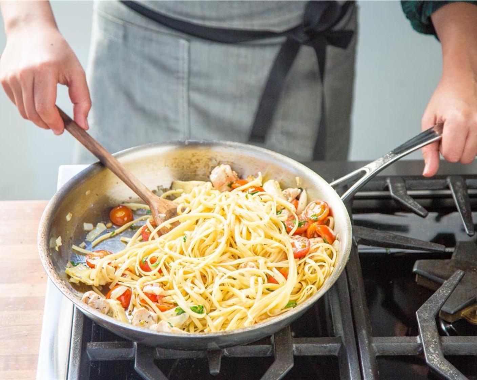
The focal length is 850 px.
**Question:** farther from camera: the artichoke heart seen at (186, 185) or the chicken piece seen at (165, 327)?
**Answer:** The artichoke heart

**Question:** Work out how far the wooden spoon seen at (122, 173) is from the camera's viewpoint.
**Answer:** Approximately 82.4 cm

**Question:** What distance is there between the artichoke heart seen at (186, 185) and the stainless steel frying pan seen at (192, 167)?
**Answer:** Approximately 1.9 cm

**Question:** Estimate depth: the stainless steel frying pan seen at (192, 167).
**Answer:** Approximately 87.7 cm

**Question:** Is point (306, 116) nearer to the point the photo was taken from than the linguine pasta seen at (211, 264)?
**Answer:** No

